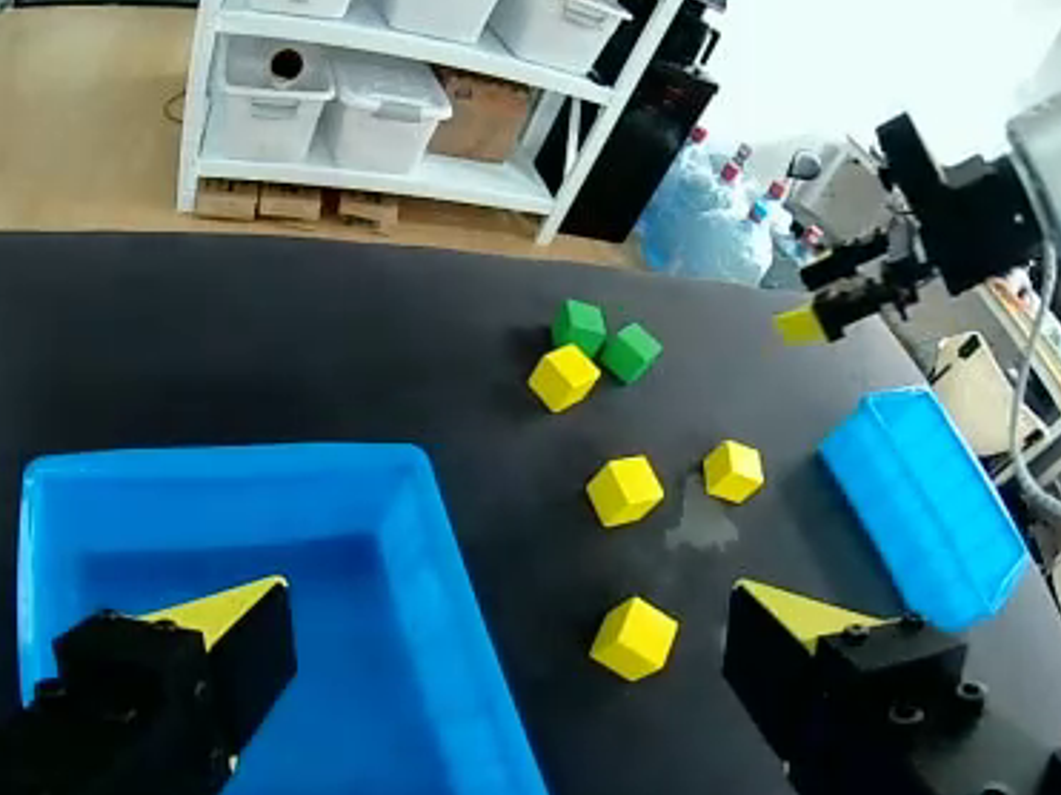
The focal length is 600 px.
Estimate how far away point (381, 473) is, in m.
0.253
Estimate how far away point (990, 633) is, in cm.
44.3
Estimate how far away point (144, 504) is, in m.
0.211
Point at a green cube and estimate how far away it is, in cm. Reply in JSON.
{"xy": [630, 356], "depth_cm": 43.9}
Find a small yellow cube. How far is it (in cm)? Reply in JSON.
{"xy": [624, 493], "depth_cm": 34.1}
